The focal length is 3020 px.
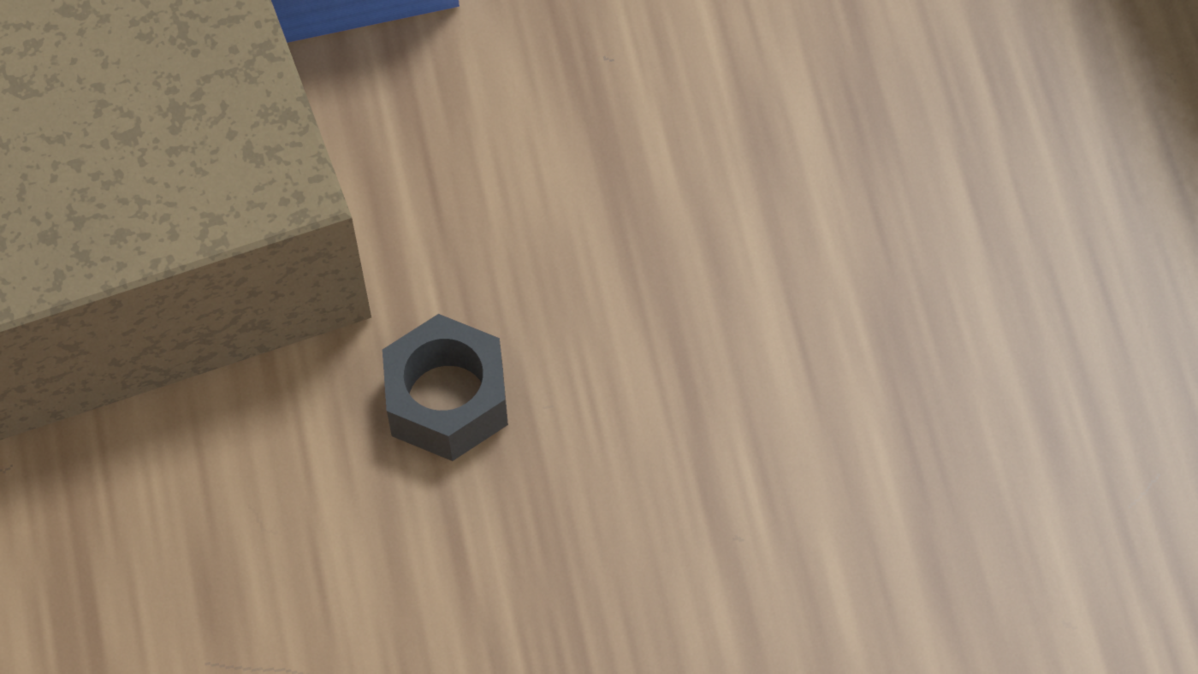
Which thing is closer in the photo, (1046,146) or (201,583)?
(201,583)

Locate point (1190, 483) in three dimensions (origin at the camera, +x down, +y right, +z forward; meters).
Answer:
(0.024, 0.096, 0.489)

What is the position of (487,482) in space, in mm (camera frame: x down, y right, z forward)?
(24, -18, 492)

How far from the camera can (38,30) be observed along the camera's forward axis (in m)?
0.49

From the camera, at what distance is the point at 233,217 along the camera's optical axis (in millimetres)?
473

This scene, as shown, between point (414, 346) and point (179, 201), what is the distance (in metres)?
0.05

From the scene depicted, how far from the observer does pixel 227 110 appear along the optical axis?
1.581ft

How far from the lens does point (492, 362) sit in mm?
490

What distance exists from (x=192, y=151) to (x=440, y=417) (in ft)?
0.19

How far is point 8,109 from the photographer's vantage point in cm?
48.3

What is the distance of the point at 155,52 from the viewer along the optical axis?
487mm

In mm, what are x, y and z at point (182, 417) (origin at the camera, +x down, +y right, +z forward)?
(13, -69, 498)

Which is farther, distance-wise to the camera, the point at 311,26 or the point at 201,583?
the point at 311,26

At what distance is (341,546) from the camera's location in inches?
19.18

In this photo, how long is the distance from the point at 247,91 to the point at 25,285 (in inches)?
1.88

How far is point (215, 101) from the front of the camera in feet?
1.58

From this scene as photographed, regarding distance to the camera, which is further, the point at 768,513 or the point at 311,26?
the point at 311,26

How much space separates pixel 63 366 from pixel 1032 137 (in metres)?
0.17

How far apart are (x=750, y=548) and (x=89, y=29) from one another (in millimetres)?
136

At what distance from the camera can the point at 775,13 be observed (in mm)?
531

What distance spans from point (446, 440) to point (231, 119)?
62mm
